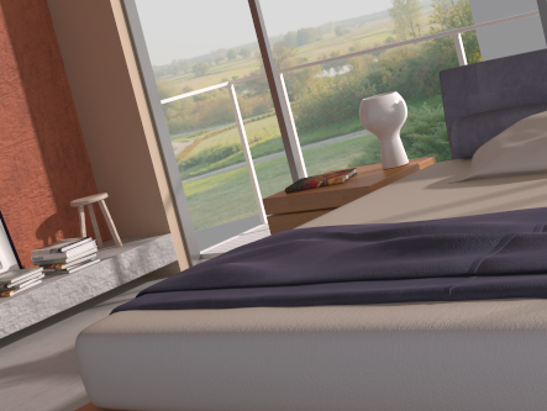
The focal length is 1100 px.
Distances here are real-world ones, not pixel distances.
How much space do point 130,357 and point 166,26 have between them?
20.8 meters

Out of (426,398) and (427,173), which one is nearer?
(426,398)

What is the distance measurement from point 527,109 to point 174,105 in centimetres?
1944

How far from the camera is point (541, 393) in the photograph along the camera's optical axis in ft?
7.64

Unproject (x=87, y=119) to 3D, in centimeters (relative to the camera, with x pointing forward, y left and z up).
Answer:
(704, 121, 56)

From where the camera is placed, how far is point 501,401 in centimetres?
239

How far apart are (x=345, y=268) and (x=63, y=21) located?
14.2ft

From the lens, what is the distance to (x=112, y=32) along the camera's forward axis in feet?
21.9

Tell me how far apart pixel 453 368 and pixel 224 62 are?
2163 centimetres

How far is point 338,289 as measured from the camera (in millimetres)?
2961

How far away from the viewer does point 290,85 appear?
24056 millimetres

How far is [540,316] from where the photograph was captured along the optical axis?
2.37 m

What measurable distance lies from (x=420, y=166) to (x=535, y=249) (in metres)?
2.29

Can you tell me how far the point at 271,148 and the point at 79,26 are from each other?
56.8 ft

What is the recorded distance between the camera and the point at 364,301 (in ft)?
9.20

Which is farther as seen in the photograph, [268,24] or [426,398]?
[268,24]

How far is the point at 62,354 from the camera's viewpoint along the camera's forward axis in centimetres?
554

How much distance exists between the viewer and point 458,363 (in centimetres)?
244

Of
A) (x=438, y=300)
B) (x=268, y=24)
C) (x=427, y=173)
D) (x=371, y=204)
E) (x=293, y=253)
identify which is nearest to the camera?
(x=438, y=300)

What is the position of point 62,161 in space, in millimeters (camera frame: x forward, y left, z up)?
(6962, 1352, 285)

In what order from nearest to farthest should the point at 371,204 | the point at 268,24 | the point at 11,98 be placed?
the point at 371,204, the point at 11,98, the point at 268,24

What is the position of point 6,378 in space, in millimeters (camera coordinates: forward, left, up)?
(5345, 1304, -844)

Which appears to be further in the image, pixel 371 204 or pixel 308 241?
pixel 371 204
